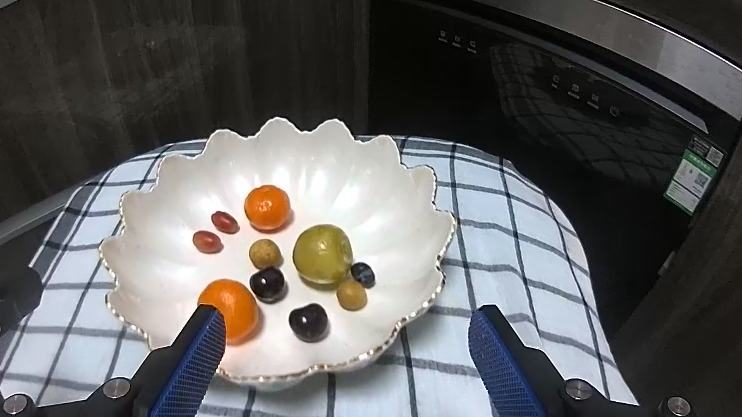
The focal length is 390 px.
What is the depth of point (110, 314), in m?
0.29
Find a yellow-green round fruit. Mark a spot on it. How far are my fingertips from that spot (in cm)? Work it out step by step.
Where the fingertips would meet: at (349, 308), depth ≈ 12.9 cm
Yellow-green round fruit: at (322, 255), depth ≈ 29.5 cm
Forward = object depth - fingertip depth = 29.5 - 12.9 = 16.6 cm
Right of the fingertips ≈ -2.0 cm
Down from the fingertips ≈ 0.5 cm
Total distance = √(forward² + right² + down²) = √(16.6² + (-2.0)² + 0.5²) = 16.7 cm
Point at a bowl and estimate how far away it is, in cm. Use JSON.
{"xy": [335, 178], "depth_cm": 39.5}
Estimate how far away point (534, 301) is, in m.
0.30
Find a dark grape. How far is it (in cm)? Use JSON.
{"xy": [308, 320], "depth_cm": 27.0}
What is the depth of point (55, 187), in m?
0.49
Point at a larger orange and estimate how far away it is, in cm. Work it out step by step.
Location: (234, 301)
Edge pixels: (212, 281), (251, 333)
Apparent size = √((251 - 212)² + (333 - 281)²) = 65 px
True size ≈ 4.7 cm
Distance = focal length × true size / apparent size = 390 × 4.7 / 65 = 28.2 cm
